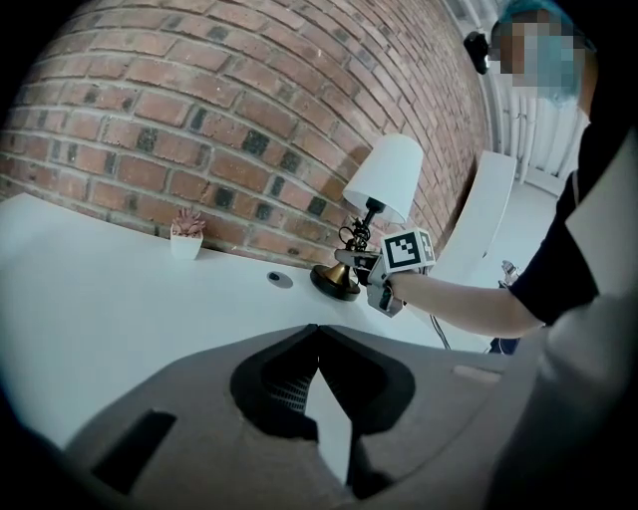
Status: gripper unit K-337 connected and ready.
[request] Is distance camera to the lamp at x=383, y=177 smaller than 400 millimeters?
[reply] Yes
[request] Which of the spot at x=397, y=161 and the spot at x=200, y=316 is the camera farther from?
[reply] The spot at x=397, y=161
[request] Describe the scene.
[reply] A white tabletop stands against a brick wall, with a small potted plant and a table lamp on it. A person at the right, wearing a face mask and a blue head covering, reaches toward the lamp with a device carrying a black-and-white square marker. Dark gripper jaws are visible at the bottom of the view.
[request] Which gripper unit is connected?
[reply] The connected gripper unit is K-337.
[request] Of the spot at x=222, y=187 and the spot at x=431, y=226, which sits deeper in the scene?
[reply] The spot at x=431, y=226
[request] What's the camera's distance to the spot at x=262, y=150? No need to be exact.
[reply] Approx. 242 millimeters
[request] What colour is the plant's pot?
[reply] The plant's pot is white.
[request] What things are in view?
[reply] In view are a lamp, a small potted plant, a white table, a brick wall, a masked person, a device with a square marker and a dark gripper.
